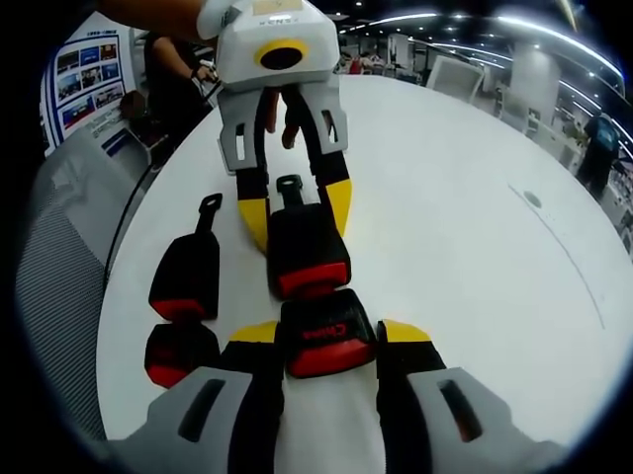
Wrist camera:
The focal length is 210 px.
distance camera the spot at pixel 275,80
The depth is 4.3in.
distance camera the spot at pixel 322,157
The depth is 5.8in.
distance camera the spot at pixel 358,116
The depth is 16.2in.
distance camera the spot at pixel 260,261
The depth is 6.4in.
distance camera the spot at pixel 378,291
The depth is 5.5in.
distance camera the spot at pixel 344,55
The depth is 130.4in.
